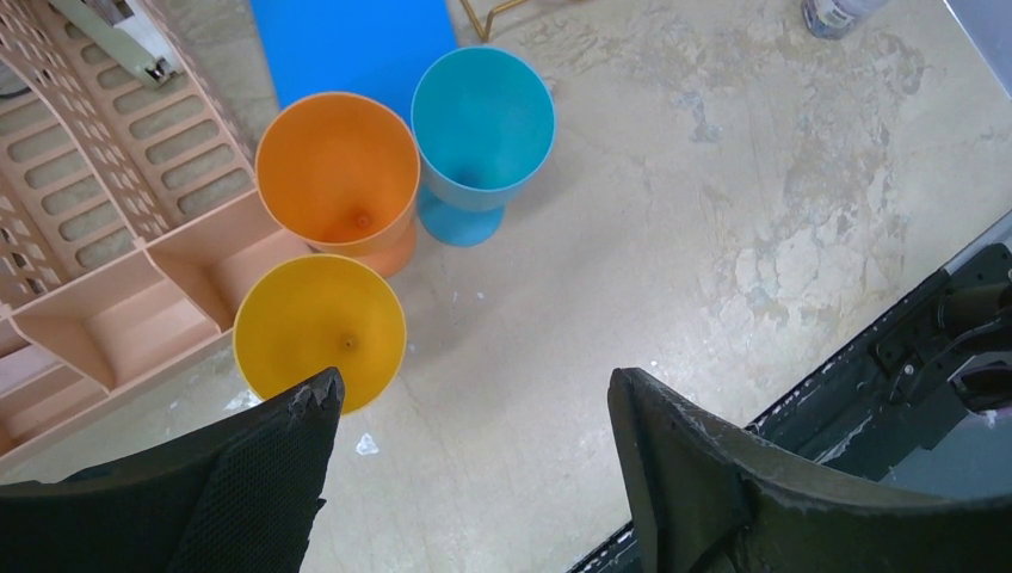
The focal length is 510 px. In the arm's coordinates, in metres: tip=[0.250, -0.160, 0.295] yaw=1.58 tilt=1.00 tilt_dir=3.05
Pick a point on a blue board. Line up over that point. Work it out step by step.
Blue board: pixel (359, 47)
Where the gripper would land: (447, 377)
Gap right in the image ≈ -0.083 m
Gap up in the image ≈ 0.277 m
Image right, in the arm's axes = (cos(yaw), sin(yaw)) = (cos(1.58), sin(1.58)) = (-0.009, 1.000)
Image up, in the arm's axes = (-sin(yaw), cos(yaw)) = (-1.000, -0.009)
Move = gap right · image right + gap up · image up = -0.083 · (-0.009, 1.000) + 0.277 · (-1.000, -0.009) = (-0.276, -0.085) m
Target = tip + move = (0.250, -0.160) + (-0.276, -0.085) = (-0.026, -0.245) m
Distance to move = √((-0.276)² + (-0.085)²) = 0.289 m
Lined up already (within 0.02 m)? 0.289 ≥ 0.02, so no
